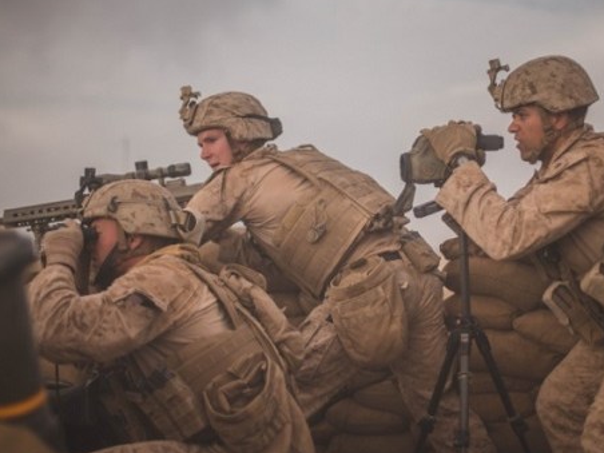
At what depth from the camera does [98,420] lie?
3521 mm

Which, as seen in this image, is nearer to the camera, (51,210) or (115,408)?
(115,408)

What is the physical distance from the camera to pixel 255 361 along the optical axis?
10.3ft

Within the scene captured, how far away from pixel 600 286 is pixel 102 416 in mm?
2563

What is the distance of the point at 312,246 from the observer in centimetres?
484

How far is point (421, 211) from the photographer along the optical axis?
14.0 ft

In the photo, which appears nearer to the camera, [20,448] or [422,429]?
[20,448]

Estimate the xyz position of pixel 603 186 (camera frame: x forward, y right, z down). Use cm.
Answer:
(360, 154, -20)

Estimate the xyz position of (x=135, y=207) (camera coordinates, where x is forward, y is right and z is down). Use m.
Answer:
(3.55, -0.81, -0.09)

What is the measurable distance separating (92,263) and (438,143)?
2.13 metres

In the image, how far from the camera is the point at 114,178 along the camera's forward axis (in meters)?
5.54

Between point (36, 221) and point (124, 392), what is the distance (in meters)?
3.73

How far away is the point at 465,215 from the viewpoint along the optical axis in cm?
405

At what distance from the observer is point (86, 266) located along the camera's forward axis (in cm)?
361

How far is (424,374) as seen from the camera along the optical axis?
473cm

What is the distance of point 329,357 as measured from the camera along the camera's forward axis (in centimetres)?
465

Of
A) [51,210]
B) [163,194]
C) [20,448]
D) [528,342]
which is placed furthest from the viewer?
[51,210]

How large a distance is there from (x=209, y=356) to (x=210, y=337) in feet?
0.28

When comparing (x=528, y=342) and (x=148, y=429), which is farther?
(x=528, y=342)

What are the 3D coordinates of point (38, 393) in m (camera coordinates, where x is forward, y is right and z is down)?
(1.24, -0.45, 0.28)

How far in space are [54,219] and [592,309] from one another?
4683mm

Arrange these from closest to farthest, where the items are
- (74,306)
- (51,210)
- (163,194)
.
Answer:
(74,306) < (163,194) < (51,210)

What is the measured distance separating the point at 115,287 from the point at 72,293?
0.64 ft
